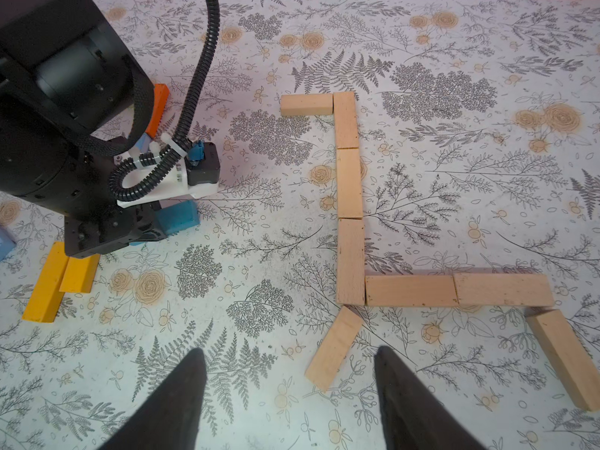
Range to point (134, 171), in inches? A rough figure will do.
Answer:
9
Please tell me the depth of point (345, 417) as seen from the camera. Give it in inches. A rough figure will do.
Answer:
10
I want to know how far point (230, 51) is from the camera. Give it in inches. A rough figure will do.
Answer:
17
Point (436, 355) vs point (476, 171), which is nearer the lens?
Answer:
point (436, 355)
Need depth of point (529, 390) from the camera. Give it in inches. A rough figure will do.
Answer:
10
